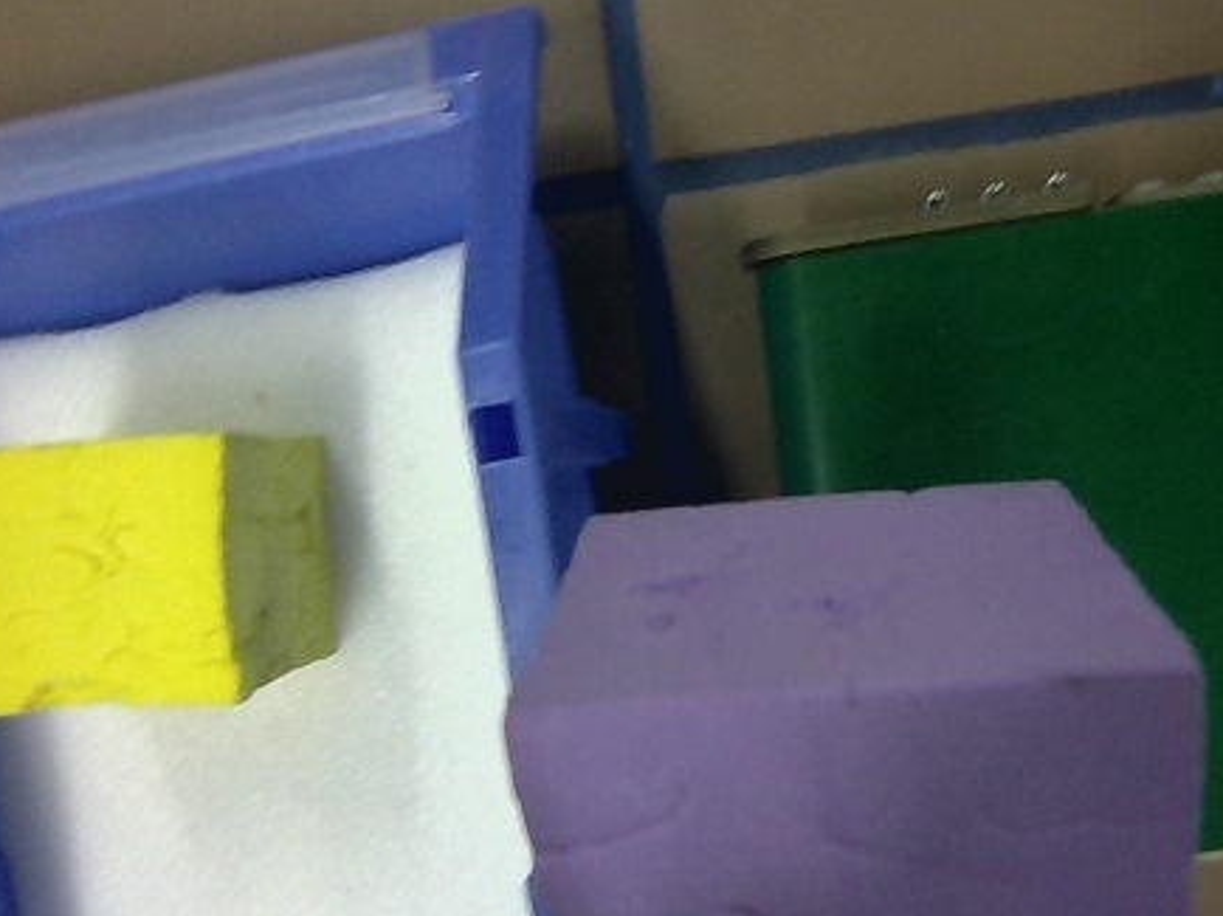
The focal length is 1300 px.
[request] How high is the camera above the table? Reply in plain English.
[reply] The lens's height over the table is 37.3 centimeters.
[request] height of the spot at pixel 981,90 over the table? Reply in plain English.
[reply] The spot at pixel 981,90 is 0.0 centimeters above the table.
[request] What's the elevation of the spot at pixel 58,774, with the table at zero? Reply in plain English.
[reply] The spot at pixel 58,774 is 3.6 centimeters above the table.
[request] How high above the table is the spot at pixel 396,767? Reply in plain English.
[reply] Relative to the table, the height of the spot at pixel 396,767 is 3.4 centimeters.
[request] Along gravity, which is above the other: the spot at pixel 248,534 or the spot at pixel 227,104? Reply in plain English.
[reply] Of the spot at pixel 248,534 and the spot at pixel 227,104, the spot at pixel 248,534 is higher.
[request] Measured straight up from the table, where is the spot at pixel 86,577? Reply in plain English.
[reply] The spot at pixel 86,577 is 9.2 centimeters above the table.
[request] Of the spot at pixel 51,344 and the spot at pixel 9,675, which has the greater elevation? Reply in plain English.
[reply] The one that's higher is the spot at pixel 9,675.
